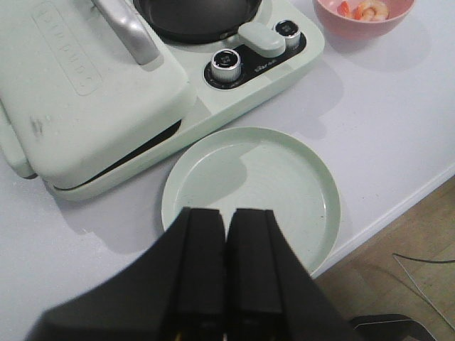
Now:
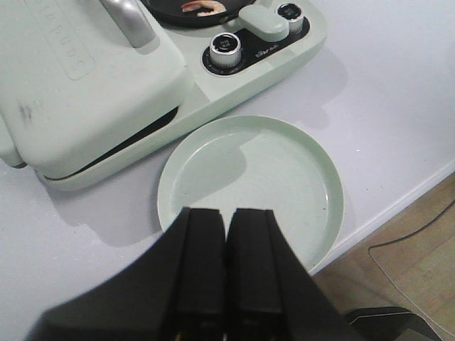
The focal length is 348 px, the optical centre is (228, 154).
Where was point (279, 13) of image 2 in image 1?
[276, 29]
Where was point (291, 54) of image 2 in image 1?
[288, 68]
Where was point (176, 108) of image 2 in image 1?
[180, 121]
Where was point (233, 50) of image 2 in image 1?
[233, 65]
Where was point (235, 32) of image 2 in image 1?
[235, 48]
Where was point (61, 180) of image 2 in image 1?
[70, 190]
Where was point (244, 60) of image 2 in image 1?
[243, 74]
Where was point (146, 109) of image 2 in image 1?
[151, 122]
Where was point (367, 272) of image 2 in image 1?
[368, 279]
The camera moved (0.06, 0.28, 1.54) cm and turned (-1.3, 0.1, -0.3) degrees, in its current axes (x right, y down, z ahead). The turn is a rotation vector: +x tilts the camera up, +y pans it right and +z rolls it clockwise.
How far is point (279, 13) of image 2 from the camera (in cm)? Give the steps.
Match in image 1: (276, 29)
Lens distortion: small
Without the rotation = (276, 29) rotated by (1.3, -0.1, 0.3) degrees = (276, 20)
Parallax in y = 20 - 13 = 7 px, too small to triangulate
Estimated depth ≈ 38.2 cm
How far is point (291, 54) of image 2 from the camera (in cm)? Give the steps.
Match in image 1: (288, 68)
Lens distortion: small
Without the rotation = (288, 68) rotated by (1.3, -0.1, 0.3) degrees = (288, 60)
Parallax in y = 60 - 54 = 6 px, too small to triangulate
Estimated depth ≈ 38.0 cm
